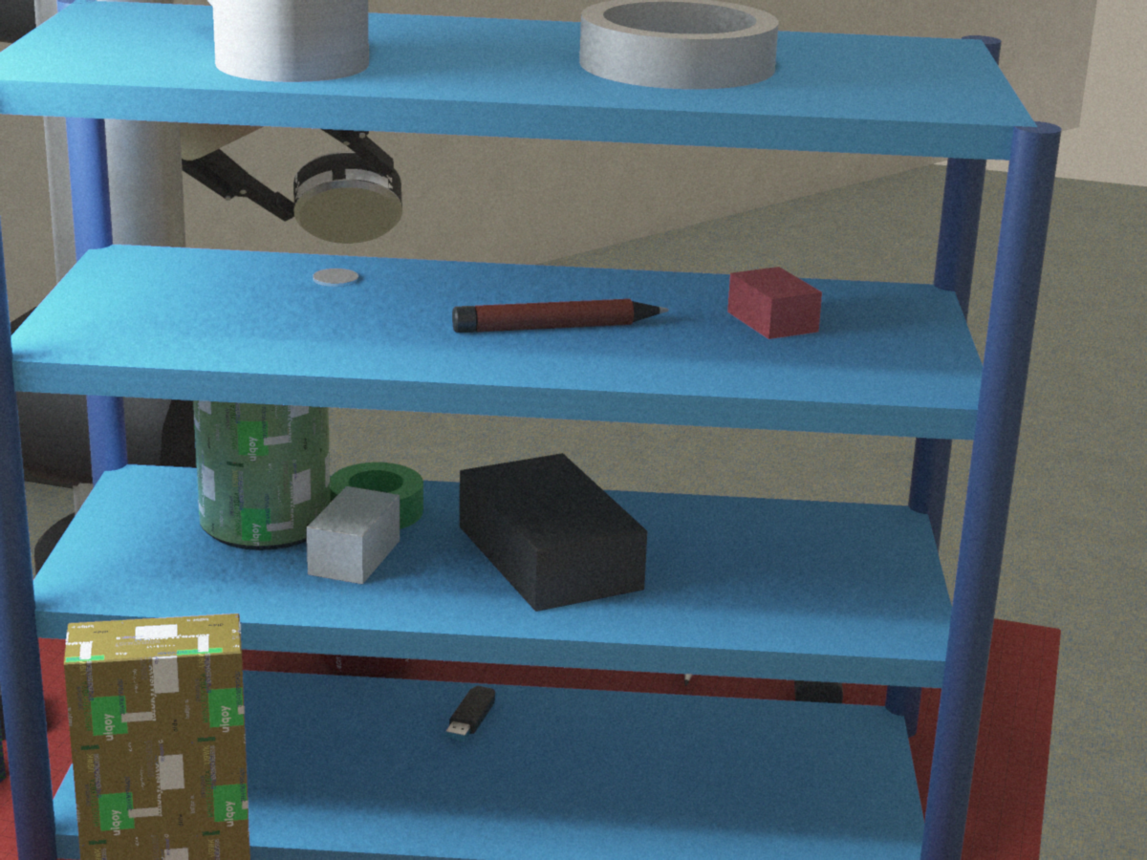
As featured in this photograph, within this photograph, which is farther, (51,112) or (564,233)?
(564,233)

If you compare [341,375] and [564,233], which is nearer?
[341,375]

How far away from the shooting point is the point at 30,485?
11.462ft

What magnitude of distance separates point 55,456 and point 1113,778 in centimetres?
190.0

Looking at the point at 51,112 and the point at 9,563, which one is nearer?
the point at 51,112

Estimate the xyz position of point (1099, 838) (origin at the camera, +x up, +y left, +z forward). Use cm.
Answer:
(-55.2, -71.1, 261.1)

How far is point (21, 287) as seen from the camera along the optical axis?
379.7cm

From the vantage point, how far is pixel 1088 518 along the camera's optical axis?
138.37 inches

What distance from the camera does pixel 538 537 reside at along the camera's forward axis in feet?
3.347

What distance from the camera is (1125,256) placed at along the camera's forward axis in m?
4.914

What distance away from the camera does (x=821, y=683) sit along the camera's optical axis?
122.5cm

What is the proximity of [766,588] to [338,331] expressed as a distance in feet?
0.888

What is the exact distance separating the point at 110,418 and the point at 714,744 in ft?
1.349

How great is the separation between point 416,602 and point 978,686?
0.969 ft

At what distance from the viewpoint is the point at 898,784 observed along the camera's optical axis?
113.3 cm

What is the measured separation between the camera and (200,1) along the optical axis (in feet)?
12.647

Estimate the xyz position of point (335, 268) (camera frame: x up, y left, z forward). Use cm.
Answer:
(9.1, 13.5, 109.1)

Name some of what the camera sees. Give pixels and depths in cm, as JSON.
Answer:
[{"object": "can", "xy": [346, 199], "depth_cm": 150.2}, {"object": "marker", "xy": [551, 315], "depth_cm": 100.6}]
